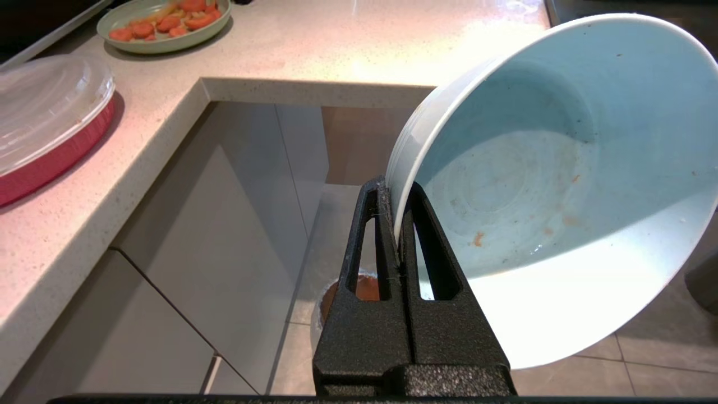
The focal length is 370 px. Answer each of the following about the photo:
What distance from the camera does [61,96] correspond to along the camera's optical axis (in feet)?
1.193

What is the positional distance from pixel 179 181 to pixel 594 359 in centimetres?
111.8

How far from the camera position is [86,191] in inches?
13.63

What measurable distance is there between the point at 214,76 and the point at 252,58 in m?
0.063

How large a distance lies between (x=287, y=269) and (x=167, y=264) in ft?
1.694

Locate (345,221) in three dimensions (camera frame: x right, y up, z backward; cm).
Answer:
(-4.7, -5.7, -132.3)

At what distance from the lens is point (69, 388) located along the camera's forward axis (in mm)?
339

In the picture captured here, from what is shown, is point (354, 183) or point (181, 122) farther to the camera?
point (354, 183)

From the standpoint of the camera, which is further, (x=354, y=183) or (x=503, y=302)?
(x=354, y=183)

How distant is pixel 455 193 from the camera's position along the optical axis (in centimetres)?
20.0

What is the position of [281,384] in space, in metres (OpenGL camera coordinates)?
(-0.210, -0.485, -0.988)

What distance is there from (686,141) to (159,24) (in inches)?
25.99

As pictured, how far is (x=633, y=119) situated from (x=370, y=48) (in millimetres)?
414

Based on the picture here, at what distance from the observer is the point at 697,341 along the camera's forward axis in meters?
1.021

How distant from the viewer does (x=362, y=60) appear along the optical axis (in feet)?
1.650

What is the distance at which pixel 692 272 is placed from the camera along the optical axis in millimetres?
1114

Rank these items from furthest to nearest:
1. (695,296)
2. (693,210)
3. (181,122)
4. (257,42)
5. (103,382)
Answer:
(695,296)
(257,42)
(181,122)
(103,382)
(693,210)

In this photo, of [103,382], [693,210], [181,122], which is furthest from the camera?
[181,122]

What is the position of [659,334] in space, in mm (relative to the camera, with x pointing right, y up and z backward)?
(859, -369, -1034)

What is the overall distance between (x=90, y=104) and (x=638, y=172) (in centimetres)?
46.3

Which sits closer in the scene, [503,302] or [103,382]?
[503,302]

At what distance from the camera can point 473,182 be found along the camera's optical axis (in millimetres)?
200

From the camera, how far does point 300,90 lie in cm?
48.2
